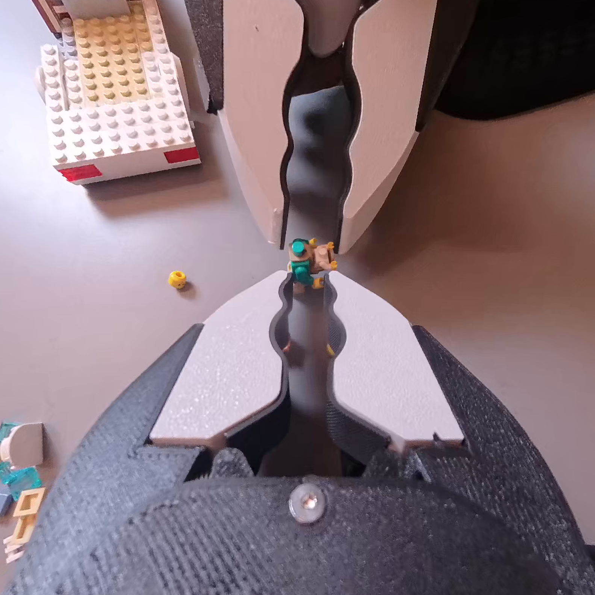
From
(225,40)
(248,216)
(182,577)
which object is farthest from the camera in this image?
(248,216)

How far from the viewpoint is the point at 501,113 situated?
20.1 centimetres

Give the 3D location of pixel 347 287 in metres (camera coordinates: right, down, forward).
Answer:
(0.019, -0.004, 0.113)

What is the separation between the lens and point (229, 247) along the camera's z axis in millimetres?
161

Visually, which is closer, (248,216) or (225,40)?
(225,40)

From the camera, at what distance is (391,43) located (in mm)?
100

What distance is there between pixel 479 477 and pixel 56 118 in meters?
0.214

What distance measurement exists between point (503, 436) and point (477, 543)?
0.025 metres

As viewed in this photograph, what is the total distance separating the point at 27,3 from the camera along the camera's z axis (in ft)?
0.683

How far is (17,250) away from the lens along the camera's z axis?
0.503ft

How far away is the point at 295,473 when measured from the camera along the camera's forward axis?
5.10 inches

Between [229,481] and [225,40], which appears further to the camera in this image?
[225,40]

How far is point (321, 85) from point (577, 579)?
192 mm

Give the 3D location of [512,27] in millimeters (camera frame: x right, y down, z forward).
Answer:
(149, -187, 203)

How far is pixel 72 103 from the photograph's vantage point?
0.158m

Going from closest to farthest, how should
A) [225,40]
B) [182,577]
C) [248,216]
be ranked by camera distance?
1. [182,577]
2. [225,40]
3. [248,216]

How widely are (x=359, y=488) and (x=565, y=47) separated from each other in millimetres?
309

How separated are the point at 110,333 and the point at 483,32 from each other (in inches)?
11.57

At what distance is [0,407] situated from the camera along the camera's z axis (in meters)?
0.131

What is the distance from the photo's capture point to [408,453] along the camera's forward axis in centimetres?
6.2

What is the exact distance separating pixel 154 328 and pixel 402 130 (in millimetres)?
135

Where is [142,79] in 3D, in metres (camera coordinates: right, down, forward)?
(-0.084, -0.118, 0.167)
